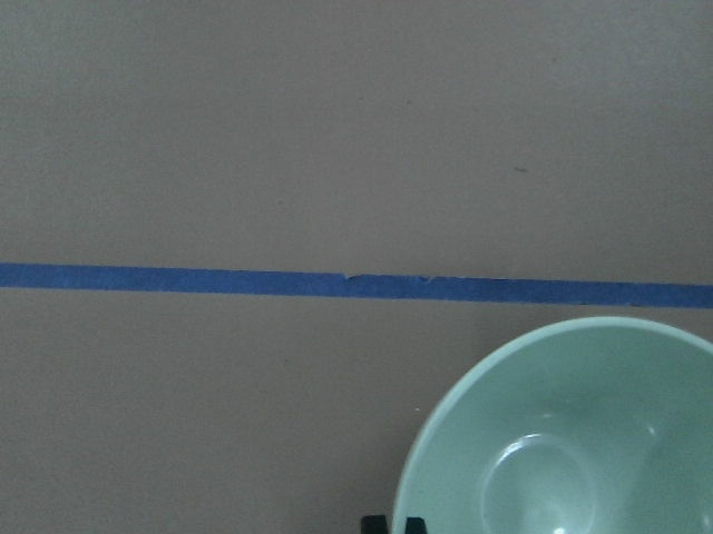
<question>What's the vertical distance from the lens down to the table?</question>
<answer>20.3 centimeters</answer>
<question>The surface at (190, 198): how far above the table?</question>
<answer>0.0 centimeters</answer>
